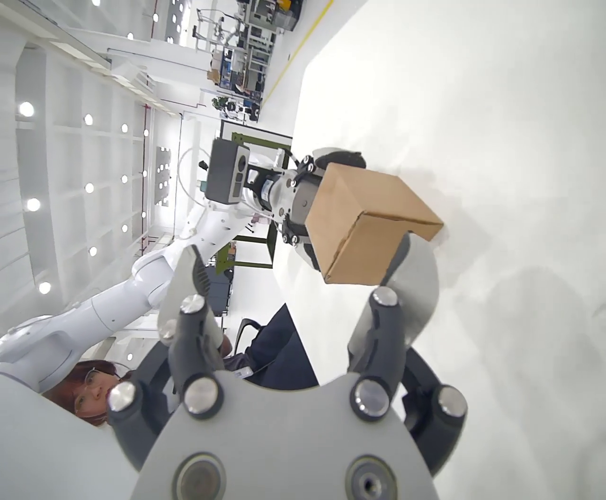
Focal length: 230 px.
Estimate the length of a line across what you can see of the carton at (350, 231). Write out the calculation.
Actual size ≈ 11.8 cm
Opposite edges: (319, 263), (402, 180)
Size in the image = √((402 − 319)² + (263 − 180)²) = 117 px
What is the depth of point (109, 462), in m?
0.284
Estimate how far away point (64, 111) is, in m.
3.934
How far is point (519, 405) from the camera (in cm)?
11.6
